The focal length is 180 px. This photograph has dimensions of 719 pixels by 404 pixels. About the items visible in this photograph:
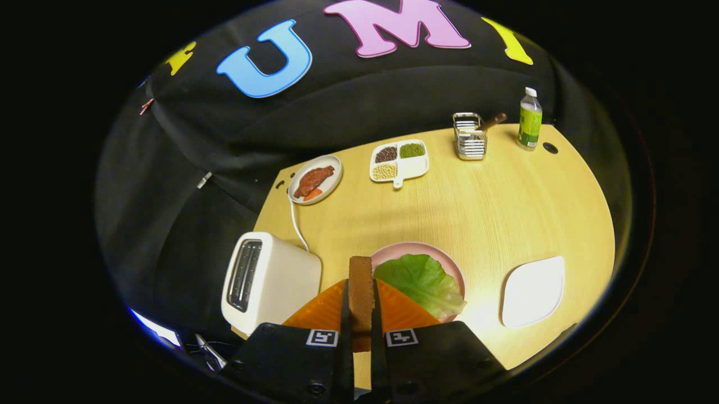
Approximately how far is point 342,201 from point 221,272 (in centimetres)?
73.9

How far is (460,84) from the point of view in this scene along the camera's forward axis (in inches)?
14.77

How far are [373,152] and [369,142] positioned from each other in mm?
131

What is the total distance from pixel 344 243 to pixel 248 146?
0.644m

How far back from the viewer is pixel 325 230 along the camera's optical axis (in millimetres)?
451

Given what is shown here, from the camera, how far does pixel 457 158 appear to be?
41.3 centimetres

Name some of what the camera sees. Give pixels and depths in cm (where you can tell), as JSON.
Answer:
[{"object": "wire caddy", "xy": [470, 137]}, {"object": "white divided dish", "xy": [400, 174], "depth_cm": 43.7}, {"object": "bottle", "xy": [529, 119]}, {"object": "white toaster", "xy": [269, 285], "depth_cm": 23.2}, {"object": "wooden table", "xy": [506, 207], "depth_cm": 29.2}, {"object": "greens", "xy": [422, 283], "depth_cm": 25.7}]

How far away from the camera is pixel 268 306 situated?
0.698 ft

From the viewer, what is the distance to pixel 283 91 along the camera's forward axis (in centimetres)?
42.9

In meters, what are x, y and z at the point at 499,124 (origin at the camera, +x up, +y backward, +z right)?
(0.324, -0.422, 0.446)

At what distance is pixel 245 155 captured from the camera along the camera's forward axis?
27.00 inches

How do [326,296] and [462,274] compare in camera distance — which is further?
[462,274]

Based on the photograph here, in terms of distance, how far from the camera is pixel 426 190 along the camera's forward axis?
39.9 cm

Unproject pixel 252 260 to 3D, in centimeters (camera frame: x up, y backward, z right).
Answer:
(-9.6, -25.3, -18.5)

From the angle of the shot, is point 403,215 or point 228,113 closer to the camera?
point 403,215

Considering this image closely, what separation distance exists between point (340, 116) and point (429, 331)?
64.0 centimetres

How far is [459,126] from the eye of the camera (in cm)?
38.3

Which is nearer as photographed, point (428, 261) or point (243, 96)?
point (428, 261)
